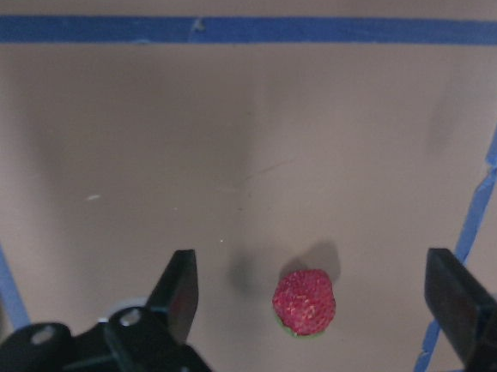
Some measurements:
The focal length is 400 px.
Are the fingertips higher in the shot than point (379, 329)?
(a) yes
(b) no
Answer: (a)
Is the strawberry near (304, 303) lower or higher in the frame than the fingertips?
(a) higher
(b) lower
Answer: (b)
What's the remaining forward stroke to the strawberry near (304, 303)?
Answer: 2.5 cm
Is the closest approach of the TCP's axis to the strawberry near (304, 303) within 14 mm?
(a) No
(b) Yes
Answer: (a)
